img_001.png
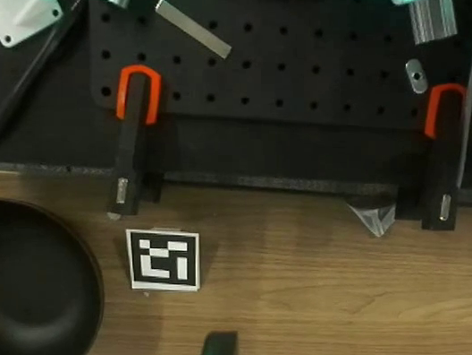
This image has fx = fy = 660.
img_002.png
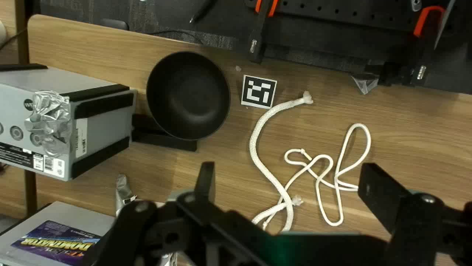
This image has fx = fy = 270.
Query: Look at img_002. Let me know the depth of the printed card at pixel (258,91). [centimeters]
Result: 54.4 cm
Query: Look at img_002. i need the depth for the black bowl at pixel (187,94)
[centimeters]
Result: 58.2 cm
